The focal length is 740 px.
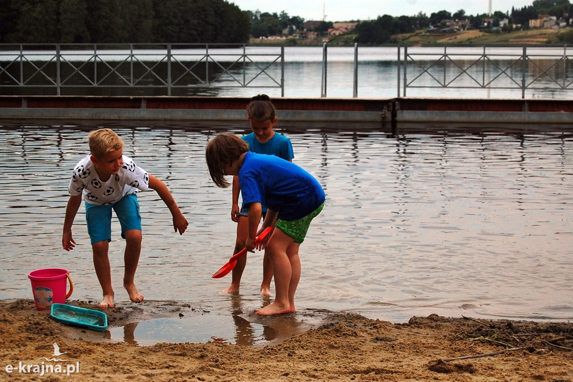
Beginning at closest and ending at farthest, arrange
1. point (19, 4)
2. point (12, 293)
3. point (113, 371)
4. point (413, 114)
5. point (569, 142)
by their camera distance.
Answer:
1. point (113, 371)
2. point (12, 293)
3. point (569, 142)
4. point (413, 114)
5. point (19, 4)

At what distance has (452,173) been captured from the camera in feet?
35.3

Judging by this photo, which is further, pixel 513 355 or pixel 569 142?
pixel 569 142

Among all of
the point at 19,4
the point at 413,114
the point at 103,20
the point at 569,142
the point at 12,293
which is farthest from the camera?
the point at 103,20

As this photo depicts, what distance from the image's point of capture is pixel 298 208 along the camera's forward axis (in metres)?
4.71

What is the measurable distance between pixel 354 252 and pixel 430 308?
1482 mm

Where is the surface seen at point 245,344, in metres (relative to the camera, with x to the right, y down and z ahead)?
(-0.24, 0.90, 4.31)

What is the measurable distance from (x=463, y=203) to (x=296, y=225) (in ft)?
14.2

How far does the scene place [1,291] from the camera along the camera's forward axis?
208 inches

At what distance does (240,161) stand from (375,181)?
5.75 metres

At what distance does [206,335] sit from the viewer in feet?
14.6

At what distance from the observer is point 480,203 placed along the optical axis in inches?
337

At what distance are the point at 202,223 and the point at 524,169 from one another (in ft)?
18.5

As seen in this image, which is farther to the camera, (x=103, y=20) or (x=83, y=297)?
(x=103, y=20)

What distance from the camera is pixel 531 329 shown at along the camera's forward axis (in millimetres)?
4445

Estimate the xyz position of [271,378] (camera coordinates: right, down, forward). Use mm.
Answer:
(-75, 912, 3580)

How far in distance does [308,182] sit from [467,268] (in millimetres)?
2022

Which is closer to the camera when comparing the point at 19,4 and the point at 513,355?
the point at 513,355

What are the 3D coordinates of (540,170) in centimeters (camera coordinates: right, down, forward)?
(376, -31, 1091)

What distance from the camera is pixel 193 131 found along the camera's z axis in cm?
1603

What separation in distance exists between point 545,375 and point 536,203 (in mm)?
5236

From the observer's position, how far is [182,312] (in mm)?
4859

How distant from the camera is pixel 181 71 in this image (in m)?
46.7
